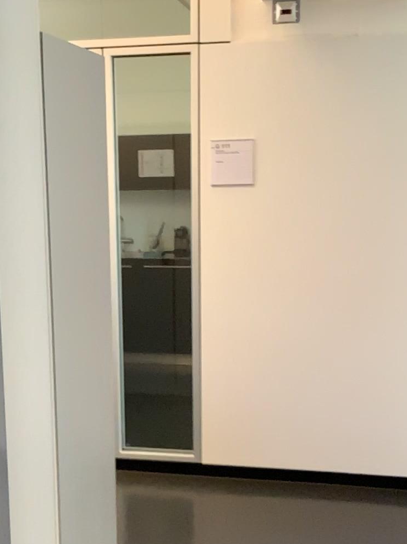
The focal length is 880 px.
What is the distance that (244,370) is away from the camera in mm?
4434

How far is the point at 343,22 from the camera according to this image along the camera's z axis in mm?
4181

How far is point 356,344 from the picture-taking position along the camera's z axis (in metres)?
4.31

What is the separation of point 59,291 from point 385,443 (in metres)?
2.41

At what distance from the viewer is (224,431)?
14.7 feet

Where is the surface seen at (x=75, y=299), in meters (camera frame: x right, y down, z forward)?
(-0.37, 0.08, 2.54)

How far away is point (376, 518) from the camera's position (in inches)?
157

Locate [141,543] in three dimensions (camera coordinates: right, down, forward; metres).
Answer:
(-0.26, 1.15, 3.66)

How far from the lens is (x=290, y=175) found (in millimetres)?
4292

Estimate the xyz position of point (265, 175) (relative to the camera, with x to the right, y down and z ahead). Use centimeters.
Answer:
(30, -46, 431)

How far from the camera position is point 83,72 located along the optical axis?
2513 mm

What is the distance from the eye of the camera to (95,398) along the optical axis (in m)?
2.62

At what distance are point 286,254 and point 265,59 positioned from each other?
3.03ft

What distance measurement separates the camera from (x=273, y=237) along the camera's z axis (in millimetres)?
4333
